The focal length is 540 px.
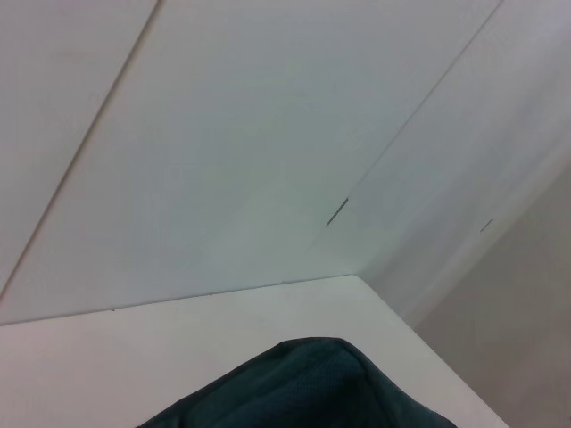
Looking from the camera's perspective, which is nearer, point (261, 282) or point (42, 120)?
point (42, 120)

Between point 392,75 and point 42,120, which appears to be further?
point 392,75

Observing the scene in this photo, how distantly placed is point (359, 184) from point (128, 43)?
0.392 metres

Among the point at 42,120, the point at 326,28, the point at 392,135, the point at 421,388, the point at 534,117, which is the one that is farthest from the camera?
the point at 534,117

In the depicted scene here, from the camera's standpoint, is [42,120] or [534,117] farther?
[534,117]

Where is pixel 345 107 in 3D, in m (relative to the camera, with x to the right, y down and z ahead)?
(0.060, -0.100, 0.495)

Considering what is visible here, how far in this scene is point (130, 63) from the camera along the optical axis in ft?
1.023

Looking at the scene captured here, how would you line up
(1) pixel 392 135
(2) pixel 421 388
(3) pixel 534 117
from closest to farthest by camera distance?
(1) pixel 392 135 → (2) pixel 421 388 → (3) pixel 534 117

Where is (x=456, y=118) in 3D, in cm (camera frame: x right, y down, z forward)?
(22.1, -12.4, 68.5)

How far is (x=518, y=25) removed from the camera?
60.1 centimetres

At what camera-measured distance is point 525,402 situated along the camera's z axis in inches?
59.19

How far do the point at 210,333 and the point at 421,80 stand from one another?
334 mm

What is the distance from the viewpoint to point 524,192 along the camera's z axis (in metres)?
1.289

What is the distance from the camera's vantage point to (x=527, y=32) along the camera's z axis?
63.1 centimetres

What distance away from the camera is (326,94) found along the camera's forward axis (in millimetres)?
461

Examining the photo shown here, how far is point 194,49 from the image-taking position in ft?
1.094

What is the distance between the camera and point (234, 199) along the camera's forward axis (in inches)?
19.23

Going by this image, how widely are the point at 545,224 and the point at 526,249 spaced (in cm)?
8.2

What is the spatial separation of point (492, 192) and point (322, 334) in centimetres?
57.9

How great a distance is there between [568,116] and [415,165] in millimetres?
498

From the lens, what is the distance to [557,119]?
989 millimetres

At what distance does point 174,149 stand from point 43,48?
0.128 meters

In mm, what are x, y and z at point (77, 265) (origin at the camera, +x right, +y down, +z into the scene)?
(-153, 37, 412)
